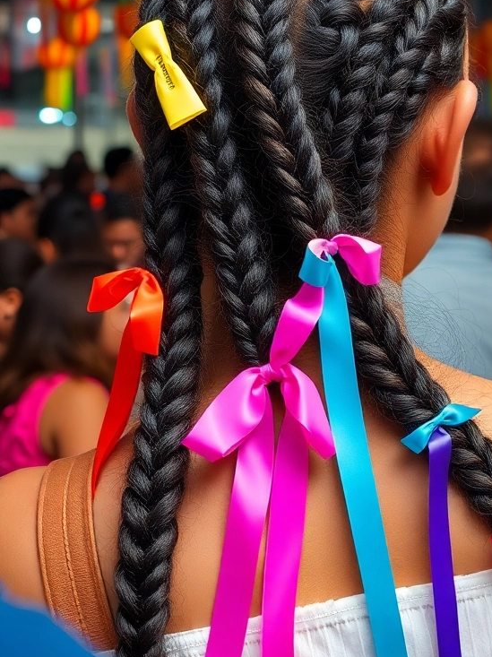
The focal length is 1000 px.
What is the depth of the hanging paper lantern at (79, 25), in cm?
641.0
